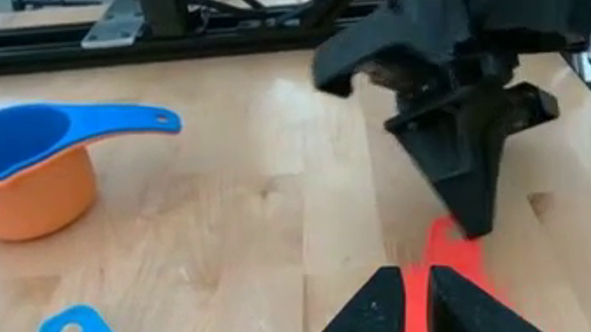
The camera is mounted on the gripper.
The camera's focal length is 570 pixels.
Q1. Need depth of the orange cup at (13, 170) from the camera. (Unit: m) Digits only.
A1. 0.331

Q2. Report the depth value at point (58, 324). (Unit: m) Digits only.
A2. 0.286

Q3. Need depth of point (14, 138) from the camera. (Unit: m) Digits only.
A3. 0.389

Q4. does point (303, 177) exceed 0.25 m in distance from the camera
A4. yes

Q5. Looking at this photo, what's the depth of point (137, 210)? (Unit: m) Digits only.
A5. 0.379

